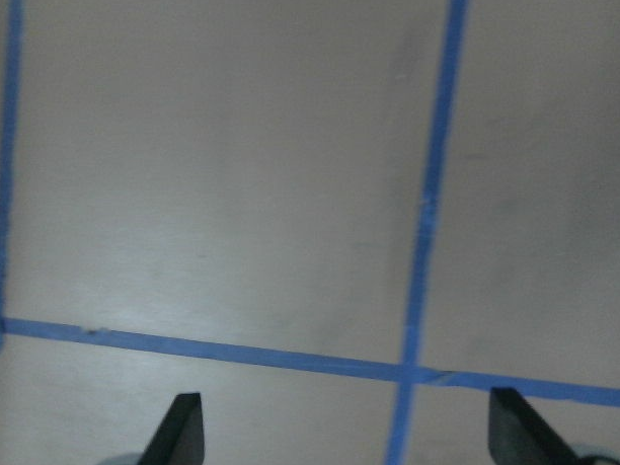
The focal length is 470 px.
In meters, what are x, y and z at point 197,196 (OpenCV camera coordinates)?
(-0.065, -0.021, 0.269)

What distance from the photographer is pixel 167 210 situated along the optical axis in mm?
272

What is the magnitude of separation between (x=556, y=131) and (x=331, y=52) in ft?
0.42

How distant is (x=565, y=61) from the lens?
0.25m

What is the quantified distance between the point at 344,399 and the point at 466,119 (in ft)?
0.56

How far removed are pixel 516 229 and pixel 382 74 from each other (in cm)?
11.1

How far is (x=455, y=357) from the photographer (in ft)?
0.87

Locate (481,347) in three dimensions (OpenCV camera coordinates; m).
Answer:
(0.096, 0.065, 0.265)

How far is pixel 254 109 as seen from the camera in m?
0.26

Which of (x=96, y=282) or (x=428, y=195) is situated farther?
(x=96, y=282)

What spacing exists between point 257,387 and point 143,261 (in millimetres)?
100

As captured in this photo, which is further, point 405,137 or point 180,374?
point 180,374

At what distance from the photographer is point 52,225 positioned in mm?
278

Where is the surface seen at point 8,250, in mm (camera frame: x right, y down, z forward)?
(-181, 11, 282)

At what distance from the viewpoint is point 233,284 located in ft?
0.89

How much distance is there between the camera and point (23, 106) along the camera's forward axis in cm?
27.3

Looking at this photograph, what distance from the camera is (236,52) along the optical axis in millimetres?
260

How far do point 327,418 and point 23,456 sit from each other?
194 mm

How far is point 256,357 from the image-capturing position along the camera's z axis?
0.904 feet

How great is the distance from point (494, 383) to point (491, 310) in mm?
42
